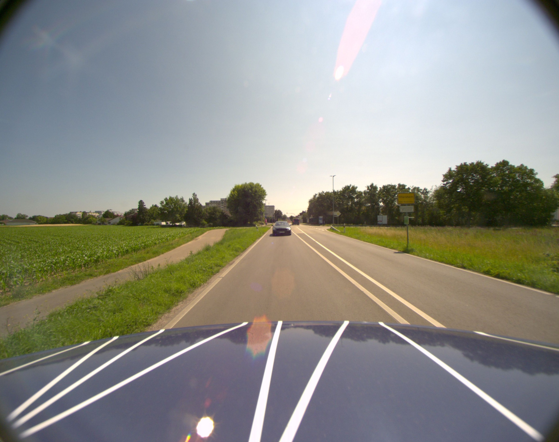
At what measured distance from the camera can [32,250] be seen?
61.9 ft

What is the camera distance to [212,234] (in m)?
29.6

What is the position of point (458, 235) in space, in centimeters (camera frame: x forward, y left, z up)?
(2475, -2245, -159)

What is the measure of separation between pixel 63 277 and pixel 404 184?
224 ft

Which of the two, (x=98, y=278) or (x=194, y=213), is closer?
(x=98, y=278)

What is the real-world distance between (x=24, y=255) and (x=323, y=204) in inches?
2268

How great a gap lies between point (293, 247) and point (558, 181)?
6529 cm

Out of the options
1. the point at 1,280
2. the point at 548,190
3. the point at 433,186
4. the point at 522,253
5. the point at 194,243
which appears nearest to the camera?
the point at 1,280

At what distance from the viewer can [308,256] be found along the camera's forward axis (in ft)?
29.7

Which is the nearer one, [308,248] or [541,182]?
[308,248]

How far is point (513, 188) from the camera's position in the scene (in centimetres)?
3718

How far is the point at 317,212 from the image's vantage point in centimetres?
6341

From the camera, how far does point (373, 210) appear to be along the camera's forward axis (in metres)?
57.7

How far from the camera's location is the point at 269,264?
24.4 ft

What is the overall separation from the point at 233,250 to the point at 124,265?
578 cm

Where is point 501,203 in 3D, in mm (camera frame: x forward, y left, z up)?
(41667, -46989, 4192)

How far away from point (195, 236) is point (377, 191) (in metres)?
52.9

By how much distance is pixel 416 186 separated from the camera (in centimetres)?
5840

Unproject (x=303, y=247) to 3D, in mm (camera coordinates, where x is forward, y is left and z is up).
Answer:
(11905, -1373, -1459)

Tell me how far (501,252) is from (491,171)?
37.7 m

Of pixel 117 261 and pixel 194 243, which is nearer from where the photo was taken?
pixel 117 261

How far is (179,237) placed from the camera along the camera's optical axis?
869 inches

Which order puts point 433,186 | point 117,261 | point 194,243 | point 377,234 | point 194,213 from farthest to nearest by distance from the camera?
point 194,213, point 433,186, point 377,234, point 194,243, point 117,261
